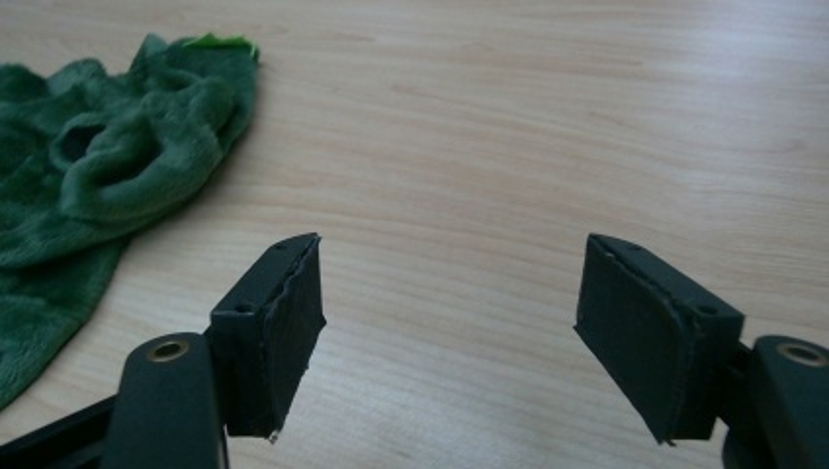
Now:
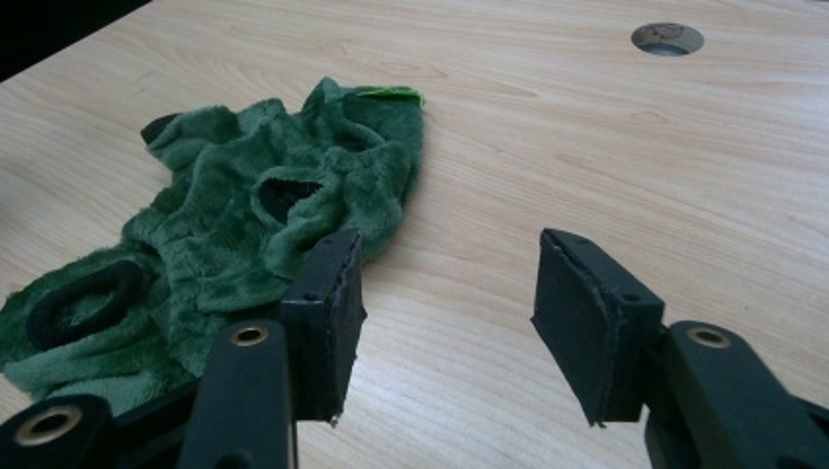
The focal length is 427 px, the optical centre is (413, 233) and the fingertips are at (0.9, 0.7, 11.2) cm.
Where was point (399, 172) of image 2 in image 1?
[217, 106]
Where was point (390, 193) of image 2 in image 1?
[201, 120]
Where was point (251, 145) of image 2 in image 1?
[56, 103]
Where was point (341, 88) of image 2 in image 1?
[166, 42]
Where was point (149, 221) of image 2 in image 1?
out of view
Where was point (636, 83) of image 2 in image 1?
[466, 21]
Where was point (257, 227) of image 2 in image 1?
[58, 178]
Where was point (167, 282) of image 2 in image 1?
out of view
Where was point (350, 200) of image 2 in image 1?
[162, 136]
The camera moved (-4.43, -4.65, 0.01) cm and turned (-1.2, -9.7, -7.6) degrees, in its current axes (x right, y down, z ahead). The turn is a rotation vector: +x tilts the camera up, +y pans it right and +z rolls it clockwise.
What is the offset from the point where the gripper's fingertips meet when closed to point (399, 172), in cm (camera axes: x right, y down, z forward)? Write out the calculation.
Same point in image 1: (217, 106)
Lens distortion: small
Without the rotation = (217, 106) rotated by (1.2, 9.7, 7.6) degrees = (315, 85)
Parallax in y = 85 - 172 = -87 px
Pixels from centre = 85 - 233 = -148 px
Depth = (focal length · move down - pixels from centre · move ahead) / parallax = (427 · (-4.65) - (-148) · 0.01) / (-87) = (-1985.55 - (-1.48)) / (-87) = -1984.07 / (-87) = 22.8 cm
Right of the camera = (x - centre x) · depth / focal length = (399 - 413) · 22.8 / 427 = -0.7 cm
Down from the camera = (y - centre y) · depth / focal length = (172 - 233) · 22.8 / 427 = -3.3 cm
From the fingertips = (right, down, depth) - fingertips = (-0.7, -3.3, 22.8) - (0.9, 0.7, 11.2) = (-1.6, -4.0, 11.6) cm
Would closing now pinch that exact spot? no
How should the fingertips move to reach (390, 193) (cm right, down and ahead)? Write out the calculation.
Same point in image 1: (201, 120)
Lens distortion: small
Without the rotation = (201, 120) rotated by (1.2, 9.7, 7.6) degrees = (300, 97)
Parallax in y = 97 - 193 = -96 px
Pixels from centre = 97 - 233 = -136 px
Depth = (focal length · move down - pixels from centre · move ahead) / parallax = (427 · (-4.65) - (-136) · 0.01) / (-96) = (-1985.55 - (-1.36)) / (-96) = -1984.19 / (-96) = 20.7 cm
Right of the camera = (x - centre x) · depth / focal length = (390 - 413) · 20.7 / 427 = -1.1 cm
Down from the camera = (y - centre y) · depth / focal length = (193 - 233) · 20.7 / 427 = -1.9 cm
From the fingertips = (right, down, depth) - fingertips = (-1.1, -1.9, 20.7) - (0.9, 0.7, 11.2) = (-2.0, -2.6, 9.5) cm
Would closing now pinch that exact spot? no
